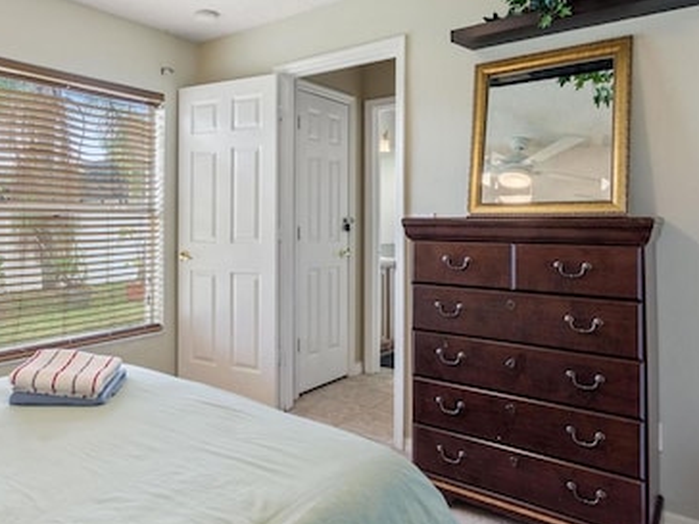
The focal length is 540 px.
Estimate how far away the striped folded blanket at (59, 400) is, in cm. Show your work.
Edges: (8, 403), (126, 378)
Real size ≈ 38.5 cm
Size in the image = √((126 − 8)² + (403 − 378)²) = 121 px
Depth = focal length × real size / size in the image = 540 × 38.5 / 121 = 171.8 cm
